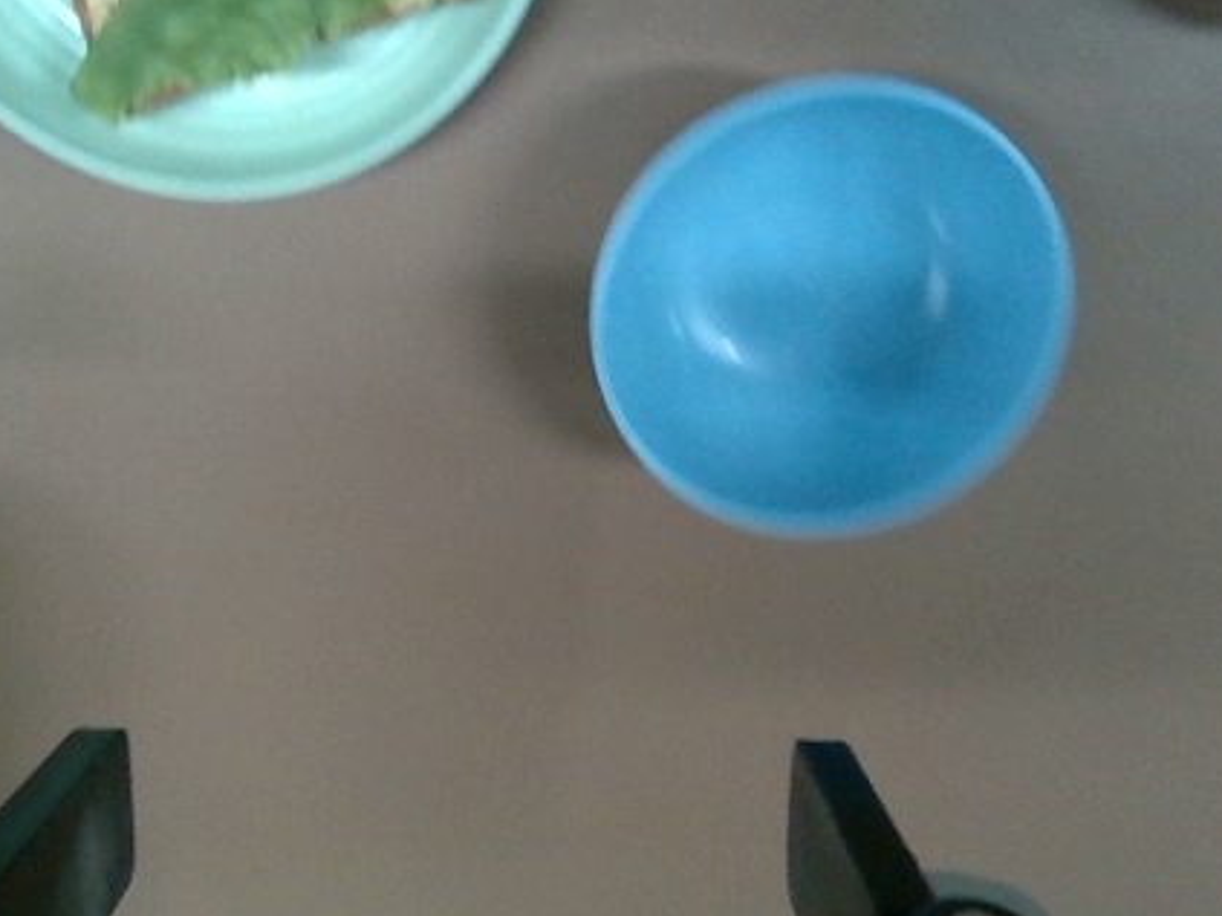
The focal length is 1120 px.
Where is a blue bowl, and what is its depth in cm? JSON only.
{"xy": [833, 278], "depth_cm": 35.9}
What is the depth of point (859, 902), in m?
0.116
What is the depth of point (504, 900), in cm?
47.5
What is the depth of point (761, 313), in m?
0.364
